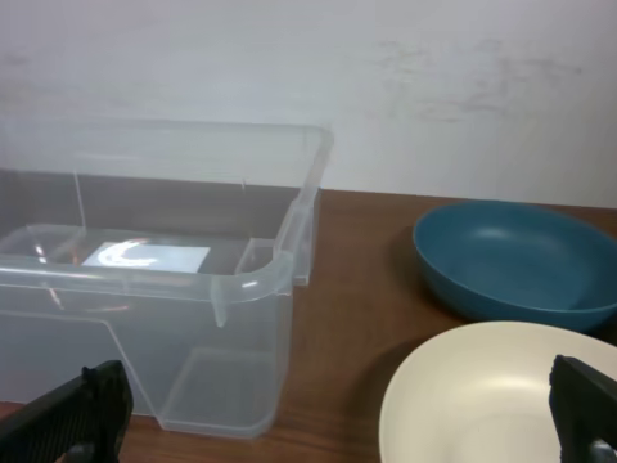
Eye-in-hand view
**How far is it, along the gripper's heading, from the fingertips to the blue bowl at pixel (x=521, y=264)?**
The blue bowl is 13 in ahead.

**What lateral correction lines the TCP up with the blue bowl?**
That's 8 in right.

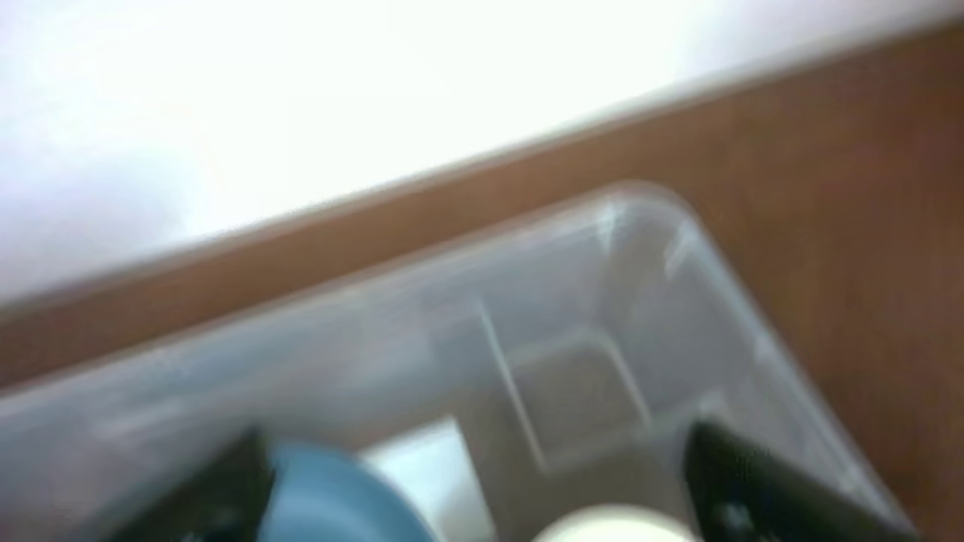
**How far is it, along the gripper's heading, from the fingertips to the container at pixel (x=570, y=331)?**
The container is 8 in ahead.

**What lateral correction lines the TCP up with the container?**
That's 2 in right.

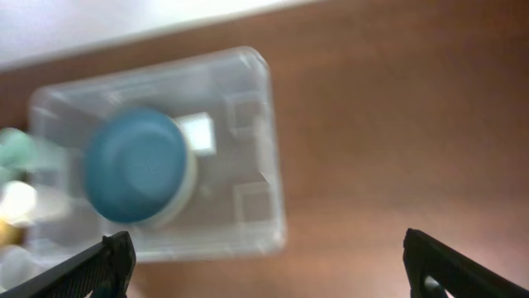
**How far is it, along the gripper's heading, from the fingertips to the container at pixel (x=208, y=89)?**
The container at pixel (x=208, y=89) is 16 in ahead.

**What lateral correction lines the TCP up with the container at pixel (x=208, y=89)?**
That's 4 in left.

